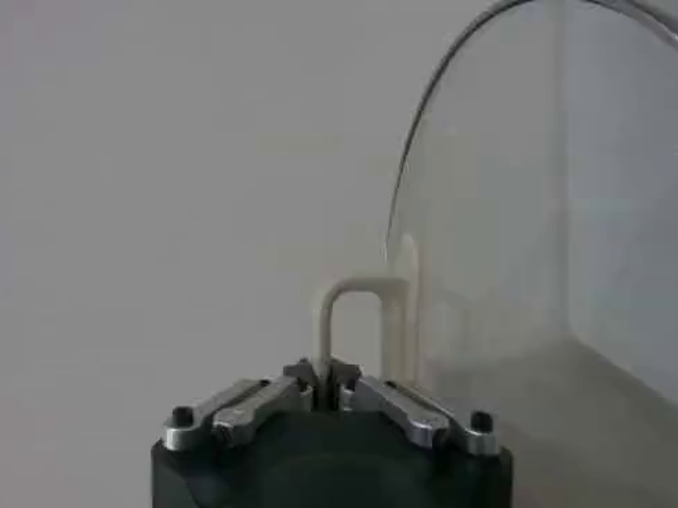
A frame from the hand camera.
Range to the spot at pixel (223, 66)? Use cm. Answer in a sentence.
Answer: Relative to the camera, the spot at pixel (223, 66) sits at a depth of 53.4cm.
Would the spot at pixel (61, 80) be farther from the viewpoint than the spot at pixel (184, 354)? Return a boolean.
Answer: False
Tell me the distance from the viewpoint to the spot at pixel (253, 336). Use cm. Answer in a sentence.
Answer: From the viewpoint of this photo, the spot at pixel (253, 336) is 60.8cm away.
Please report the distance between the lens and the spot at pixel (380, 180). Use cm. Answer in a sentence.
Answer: The picture puts the spot at pixel (380, 180) at a depth of 57.0cm.
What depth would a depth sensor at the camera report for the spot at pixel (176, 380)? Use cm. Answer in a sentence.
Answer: From the viewpoint of this photo, the spot at pixel (176, 380) is 62.0cm away.
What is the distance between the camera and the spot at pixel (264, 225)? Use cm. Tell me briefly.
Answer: The camera depth at the spot at pixel (264, 225) is 57.7cm.
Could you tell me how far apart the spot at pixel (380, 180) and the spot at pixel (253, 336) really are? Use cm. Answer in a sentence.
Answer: Measured in 3D, the distance from the spot at pixel (380, 180) to the spot at pixel (253, 336) is 26.5cm.
